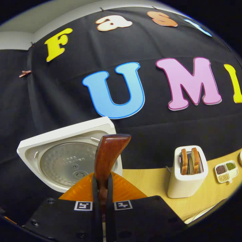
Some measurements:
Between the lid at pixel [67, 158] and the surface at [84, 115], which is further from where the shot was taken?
The more distant is the surface at [84, 115].
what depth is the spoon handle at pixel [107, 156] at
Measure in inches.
It's 4.0 inches away.
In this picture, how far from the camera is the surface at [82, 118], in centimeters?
About 61.0 centimeters.
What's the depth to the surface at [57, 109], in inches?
Its depth is about 23.1 inches.
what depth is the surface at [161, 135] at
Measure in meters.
Depth: 0.567 meters.
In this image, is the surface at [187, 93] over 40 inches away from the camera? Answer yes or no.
No
